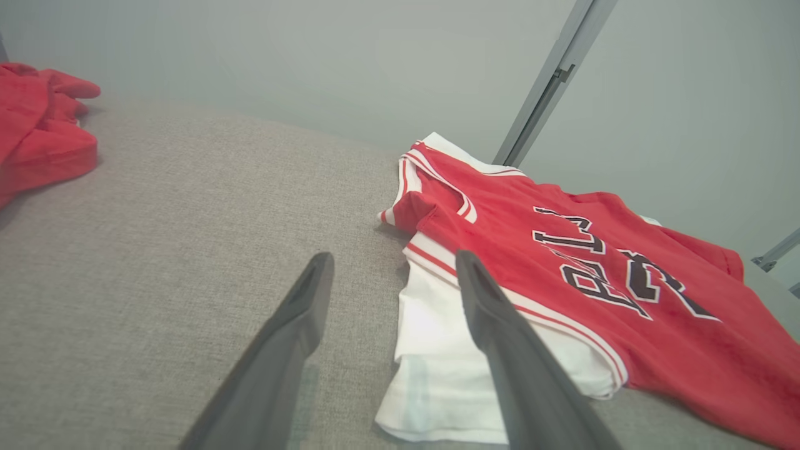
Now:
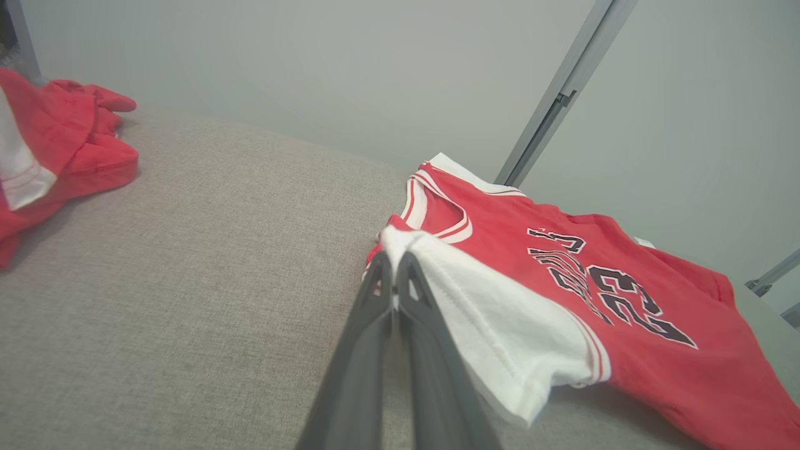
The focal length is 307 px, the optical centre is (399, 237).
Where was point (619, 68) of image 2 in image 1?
[620, 39]
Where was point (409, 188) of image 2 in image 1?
[400, 169]
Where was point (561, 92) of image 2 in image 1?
[559, 67]
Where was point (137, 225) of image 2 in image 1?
[93, 218]
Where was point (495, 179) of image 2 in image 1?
[493, 158]
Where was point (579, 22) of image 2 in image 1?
out of view
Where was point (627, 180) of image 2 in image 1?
[629, 158]
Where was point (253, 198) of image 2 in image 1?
[226, 184]
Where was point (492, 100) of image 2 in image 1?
[487, 78]
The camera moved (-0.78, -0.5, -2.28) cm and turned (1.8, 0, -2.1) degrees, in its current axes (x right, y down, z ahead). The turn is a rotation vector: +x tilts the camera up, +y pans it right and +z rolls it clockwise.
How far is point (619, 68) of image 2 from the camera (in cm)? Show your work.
Match in image 1: (620, 39)
Lens distortion: too large to triangulate
Estimated depth ≈ 58.2 cm
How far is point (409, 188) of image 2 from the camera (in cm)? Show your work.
Match in image 1: (400, 169)
Lens distortion: small
Corrected for the turn = (400, 169) rotated by (-1.8, 0, 2.1) degrees = (402, 179)
Shift in y = 179 − 188 = -9 px, too small to triangulate
Estimated depth ≈ 34.8 cm
